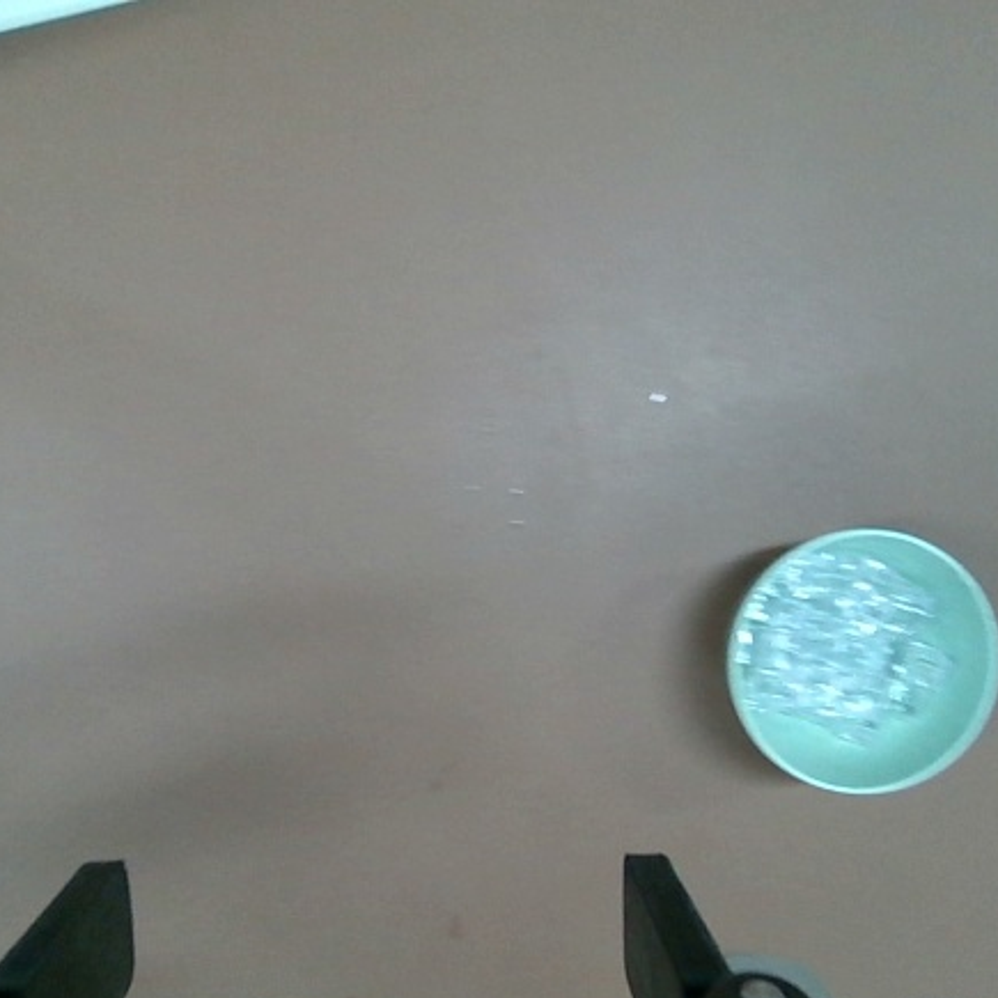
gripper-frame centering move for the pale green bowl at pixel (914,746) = 10.4 inches right, 3.0 inches down
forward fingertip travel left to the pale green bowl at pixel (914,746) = 11.4 inches
